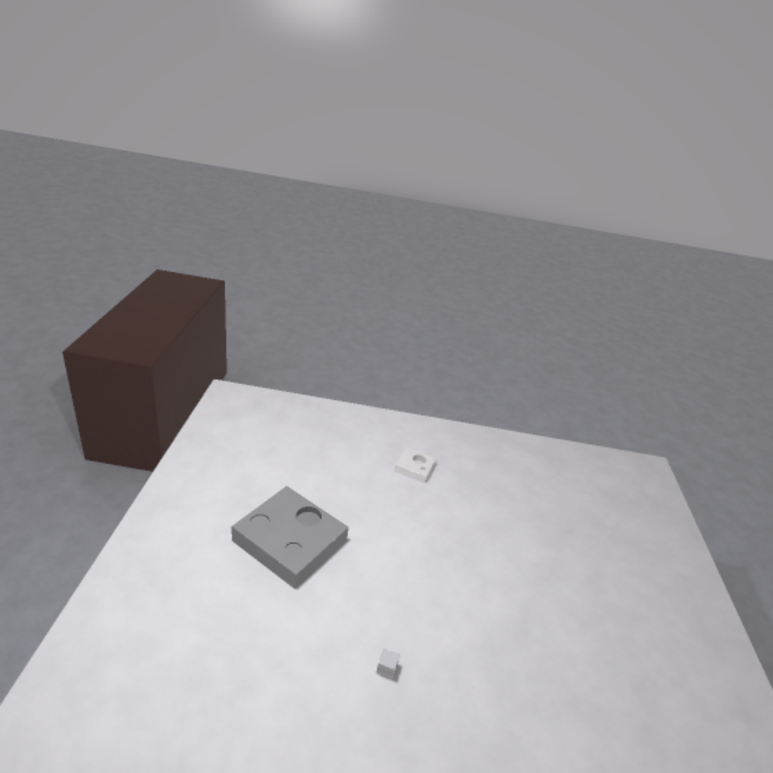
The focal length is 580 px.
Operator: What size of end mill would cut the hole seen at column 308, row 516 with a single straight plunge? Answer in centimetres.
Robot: approximately 4.3 centimeters
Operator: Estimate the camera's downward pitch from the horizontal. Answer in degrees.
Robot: approximately 34°
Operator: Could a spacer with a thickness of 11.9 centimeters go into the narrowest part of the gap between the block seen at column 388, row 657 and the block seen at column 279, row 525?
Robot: yes
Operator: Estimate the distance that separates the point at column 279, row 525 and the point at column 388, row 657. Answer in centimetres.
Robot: approximately 27.4 centimeters
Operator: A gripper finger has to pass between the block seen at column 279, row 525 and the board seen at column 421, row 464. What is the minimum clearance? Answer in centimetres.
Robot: approximately 19.9 centimeters
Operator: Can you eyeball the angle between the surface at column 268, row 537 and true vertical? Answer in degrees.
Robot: approximately 90°
